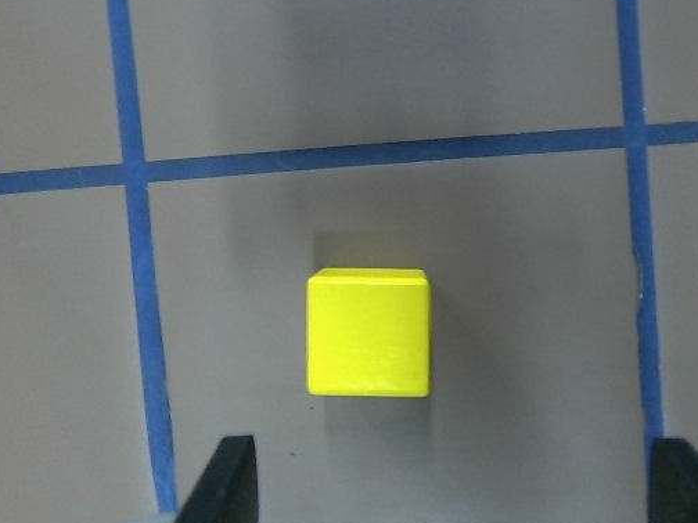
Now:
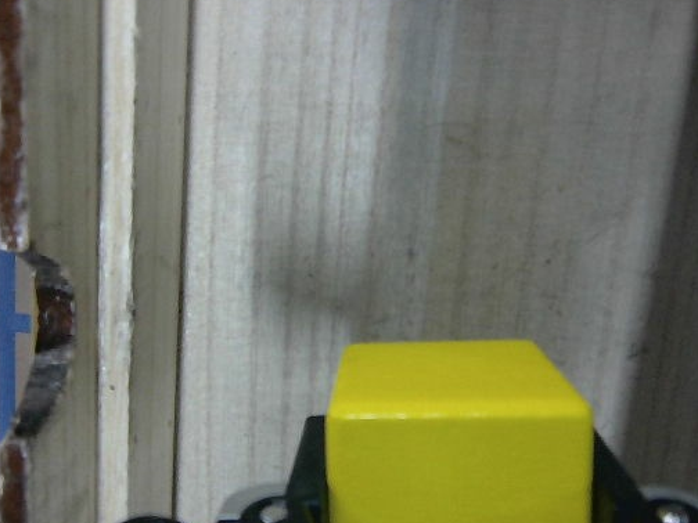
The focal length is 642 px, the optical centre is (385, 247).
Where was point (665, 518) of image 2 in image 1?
on the gripper
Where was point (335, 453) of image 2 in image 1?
moved
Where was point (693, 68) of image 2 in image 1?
out of view
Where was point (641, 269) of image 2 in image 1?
out of view
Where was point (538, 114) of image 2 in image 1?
out of view
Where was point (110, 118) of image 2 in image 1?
out of view
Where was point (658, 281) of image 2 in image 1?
out of view
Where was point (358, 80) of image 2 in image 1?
out of view
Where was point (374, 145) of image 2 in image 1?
out of view
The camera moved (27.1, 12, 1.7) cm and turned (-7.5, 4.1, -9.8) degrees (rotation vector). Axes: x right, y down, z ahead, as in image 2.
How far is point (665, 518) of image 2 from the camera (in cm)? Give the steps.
In image 1: it moves with the camera, so can't triangulate
Depth ≈ 11.0 cm
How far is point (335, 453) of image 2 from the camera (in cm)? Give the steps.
In image 1: it moved, so can't triangulate
Depth ≈ 12.1 cm
